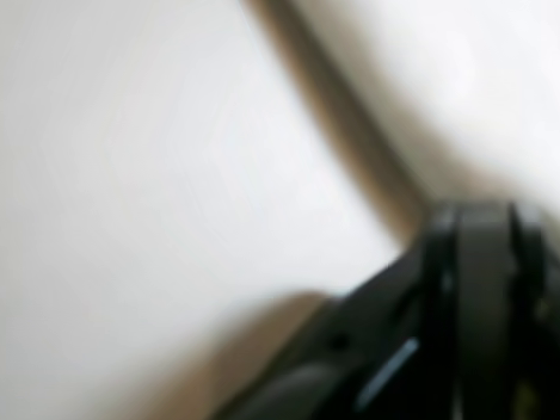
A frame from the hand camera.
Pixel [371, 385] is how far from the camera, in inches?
about 3.1in
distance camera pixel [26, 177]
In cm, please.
about 12.4cm
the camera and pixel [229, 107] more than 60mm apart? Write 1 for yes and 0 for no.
1
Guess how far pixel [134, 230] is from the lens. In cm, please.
about 12.6cm
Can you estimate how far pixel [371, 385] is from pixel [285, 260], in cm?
about 5.6cm
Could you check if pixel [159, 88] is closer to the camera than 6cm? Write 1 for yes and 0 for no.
0
